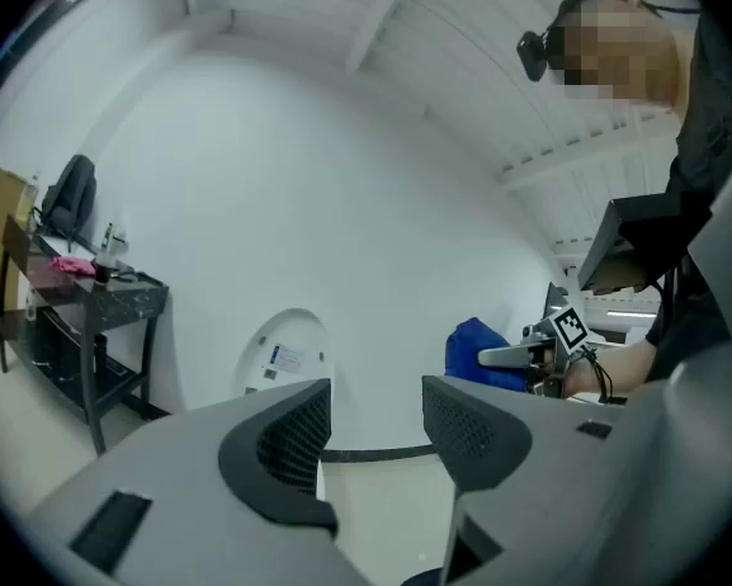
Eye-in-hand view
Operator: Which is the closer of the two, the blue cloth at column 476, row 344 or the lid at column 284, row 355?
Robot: The blue cloth.
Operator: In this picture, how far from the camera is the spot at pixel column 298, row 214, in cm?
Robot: Around 92.8 centimeters.
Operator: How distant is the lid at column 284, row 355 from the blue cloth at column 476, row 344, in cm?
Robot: Around 74.2 centimeters.
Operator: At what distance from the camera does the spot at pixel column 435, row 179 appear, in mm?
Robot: Around 1313 millimeters.
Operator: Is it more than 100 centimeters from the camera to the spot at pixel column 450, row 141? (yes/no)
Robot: Yes.
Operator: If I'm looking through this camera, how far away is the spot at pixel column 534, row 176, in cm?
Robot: Around 126.3 centimeters.
